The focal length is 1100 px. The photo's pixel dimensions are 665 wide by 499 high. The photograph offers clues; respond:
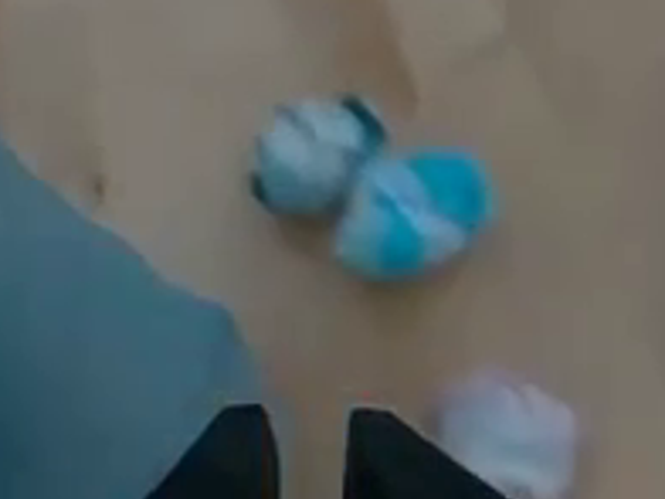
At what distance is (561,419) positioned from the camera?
0.36m

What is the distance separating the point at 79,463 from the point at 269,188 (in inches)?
7.07

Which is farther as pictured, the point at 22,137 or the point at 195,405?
the point at 22,137

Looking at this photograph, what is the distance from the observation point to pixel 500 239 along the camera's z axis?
427 mm

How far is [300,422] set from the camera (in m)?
0.41

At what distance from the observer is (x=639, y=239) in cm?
41.5

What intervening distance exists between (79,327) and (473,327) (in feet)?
0.58

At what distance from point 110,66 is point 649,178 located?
0.804 ft

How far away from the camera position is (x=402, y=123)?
1.512 feet

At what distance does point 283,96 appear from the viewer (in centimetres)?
48.1

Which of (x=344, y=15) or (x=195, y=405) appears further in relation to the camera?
(x=344, y=15)

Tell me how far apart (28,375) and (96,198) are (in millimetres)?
229

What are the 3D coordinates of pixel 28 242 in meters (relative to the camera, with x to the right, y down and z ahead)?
(-0.075, -0.002, 0.266)

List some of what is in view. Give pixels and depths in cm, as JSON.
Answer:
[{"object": "pink wad", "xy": [500, 436], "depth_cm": 36.0}]

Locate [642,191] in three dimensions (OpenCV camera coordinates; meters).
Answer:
(0.113, -0.021, 0.424)

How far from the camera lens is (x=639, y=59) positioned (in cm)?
45.2

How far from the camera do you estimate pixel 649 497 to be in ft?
1.22
